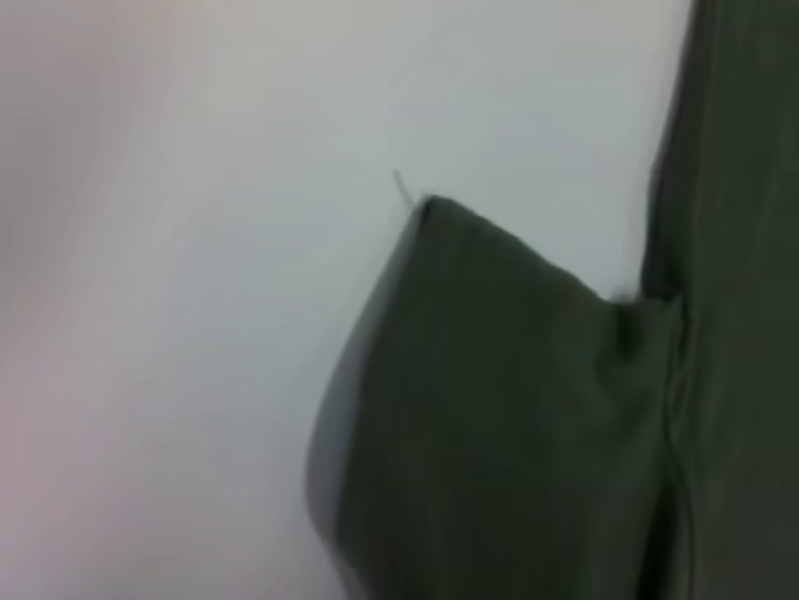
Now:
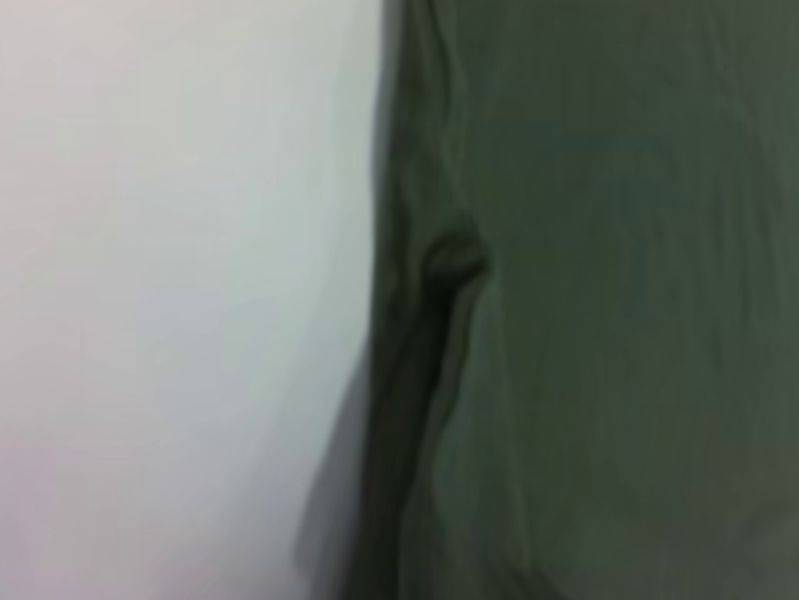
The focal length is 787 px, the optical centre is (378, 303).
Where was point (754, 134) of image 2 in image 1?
out of view
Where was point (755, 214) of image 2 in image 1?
out of view
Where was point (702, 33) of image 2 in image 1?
out of view
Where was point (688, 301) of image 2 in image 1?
out of view
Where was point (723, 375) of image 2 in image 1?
out of view
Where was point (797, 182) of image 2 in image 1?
out of view
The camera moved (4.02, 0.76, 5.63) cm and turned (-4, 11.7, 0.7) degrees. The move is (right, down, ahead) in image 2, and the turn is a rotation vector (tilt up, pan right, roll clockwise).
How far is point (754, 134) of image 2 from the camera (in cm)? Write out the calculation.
In image 1: out of view, so can't triangulate
Estimated depth ≈ 45.0 cm
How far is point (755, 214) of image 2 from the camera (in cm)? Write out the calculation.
In image 1: out of view, so can't triangulate
Estimated depth ≈ 43.7 cm
